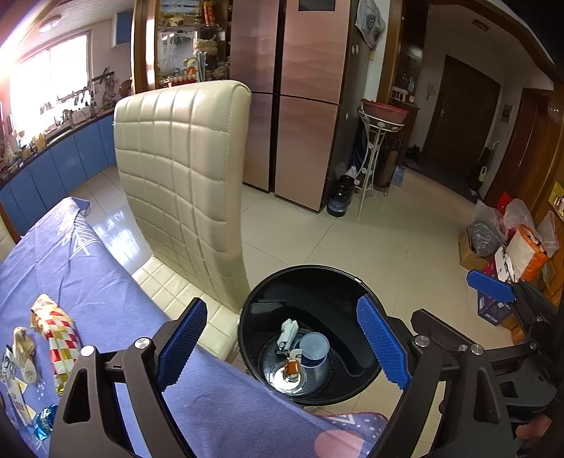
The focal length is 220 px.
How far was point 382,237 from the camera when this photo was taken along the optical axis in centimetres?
143.8

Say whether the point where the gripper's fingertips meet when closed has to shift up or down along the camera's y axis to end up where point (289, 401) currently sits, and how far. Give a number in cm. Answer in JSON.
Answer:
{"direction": "down", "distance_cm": 12.3}

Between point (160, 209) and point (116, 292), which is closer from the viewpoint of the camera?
point (116, 292)

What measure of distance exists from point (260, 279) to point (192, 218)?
0.84 m

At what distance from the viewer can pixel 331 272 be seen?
347 mm

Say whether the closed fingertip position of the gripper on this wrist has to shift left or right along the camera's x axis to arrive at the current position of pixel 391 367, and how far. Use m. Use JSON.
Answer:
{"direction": "right", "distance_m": 0.044}

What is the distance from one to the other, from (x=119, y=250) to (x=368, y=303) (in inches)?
64.82

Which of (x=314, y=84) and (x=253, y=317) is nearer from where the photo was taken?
(x=253, y=317)

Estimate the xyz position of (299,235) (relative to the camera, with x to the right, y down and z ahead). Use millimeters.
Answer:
(111, -29, 1398)

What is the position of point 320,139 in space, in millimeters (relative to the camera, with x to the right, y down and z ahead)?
(231, -603, 1191)

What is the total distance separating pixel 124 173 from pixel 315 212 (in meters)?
1.33

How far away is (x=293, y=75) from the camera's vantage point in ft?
3.29

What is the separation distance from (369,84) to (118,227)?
2.29 metres

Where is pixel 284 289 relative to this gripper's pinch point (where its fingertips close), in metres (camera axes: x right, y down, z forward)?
(0.005, 0.051, 0.232)

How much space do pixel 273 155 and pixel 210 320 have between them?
4.128 feet

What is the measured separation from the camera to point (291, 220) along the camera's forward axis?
1497 mm

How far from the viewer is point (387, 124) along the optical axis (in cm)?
111.3

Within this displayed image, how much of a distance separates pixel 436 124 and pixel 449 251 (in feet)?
8.06

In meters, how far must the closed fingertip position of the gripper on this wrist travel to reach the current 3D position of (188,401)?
0.14

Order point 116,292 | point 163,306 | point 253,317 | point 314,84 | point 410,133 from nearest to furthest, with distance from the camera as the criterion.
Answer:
point 116,292, point 253,317, point 163,306, point 314,84, point 410,133

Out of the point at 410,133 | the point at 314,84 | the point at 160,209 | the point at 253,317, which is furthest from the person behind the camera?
the point at 410,133

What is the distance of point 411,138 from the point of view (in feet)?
9.45

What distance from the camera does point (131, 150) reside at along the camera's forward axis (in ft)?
1.16

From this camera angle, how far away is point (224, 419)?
0.442ft

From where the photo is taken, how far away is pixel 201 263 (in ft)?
1.39

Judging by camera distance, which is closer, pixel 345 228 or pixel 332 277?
pixel 332 277

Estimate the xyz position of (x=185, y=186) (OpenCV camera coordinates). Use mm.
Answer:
(-150, -83, 308)
